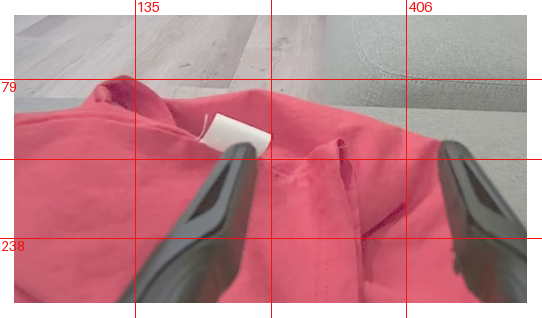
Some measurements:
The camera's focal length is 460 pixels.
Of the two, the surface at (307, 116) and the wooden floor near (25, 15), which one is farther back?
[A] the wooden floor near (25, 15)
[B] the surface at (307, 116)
A
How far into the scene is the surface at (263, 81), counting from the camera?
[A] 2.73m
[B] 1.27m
B
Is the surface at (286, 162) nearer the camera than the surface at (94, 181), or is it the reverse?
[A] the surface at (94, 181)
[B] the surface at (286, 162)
A
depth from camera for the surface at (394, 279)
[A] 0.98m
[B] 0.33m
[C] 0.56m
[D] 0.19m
D
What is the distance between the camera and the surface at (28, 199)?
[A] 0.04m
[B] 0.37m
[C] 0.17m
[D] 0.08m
C
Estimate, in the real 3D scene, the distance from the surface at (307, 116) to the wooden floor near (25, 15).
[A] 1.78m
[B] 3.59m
A
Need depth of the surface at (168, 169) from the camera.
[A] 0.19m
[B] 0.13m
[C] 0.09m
A
